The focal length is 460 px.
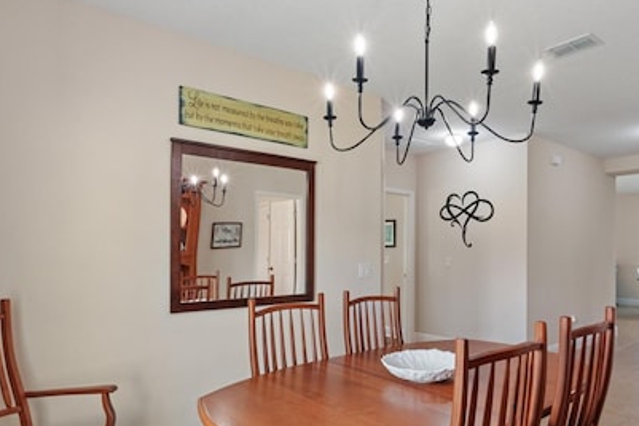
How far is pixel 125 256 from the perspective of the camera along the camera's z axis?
260 centimetres

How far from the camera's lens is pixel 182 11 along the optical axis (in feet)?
8.74

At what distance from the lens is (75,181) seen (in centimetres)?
250

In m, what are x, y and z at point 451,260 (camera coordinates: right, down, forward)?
(1.62, 0.59, 5.43)

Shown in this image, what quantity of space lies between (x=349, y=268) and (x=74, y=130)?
1947mm

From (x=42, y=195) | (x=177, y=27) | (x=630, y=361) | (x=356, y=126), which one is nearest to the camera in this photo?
(x=42, y=195)

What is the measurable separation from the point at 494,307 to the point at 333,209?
2.59 meters

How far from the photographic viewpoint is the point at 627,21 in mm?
2498

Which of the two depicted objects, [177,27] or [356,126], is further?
[356,126]

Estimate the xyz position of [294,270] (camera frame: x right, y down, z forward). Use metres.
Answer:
(-0.17, 0.41, 3.22)

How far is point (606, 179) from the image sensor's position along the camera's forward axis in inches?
235

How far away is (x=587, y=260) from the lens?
5504mm

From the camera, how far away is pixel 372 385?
1764 millimetres

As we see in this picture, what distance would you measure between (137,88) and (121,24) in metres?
0.34

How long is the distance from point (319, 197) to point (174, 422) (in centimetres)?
173

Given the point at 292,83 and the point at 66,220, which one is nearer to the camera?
the point at 66,220

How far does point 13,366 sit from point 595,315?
20.0 feet

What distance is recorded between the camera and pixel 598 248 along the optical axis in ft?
18.9

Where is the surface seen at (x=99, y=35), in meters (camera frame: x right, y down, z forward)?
(-1.14, -0.91, 2.65)

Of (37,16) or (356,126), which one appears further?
(356,126)

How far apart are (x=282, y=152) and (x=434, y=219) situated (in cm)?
303

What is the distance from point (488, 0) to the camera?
2369 millimetres

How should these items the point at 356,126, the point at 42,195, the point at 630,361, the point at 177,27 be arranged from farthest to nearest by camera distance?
the point at 630,361
the point at 356,126
the point at 177,27
the point at 42,195
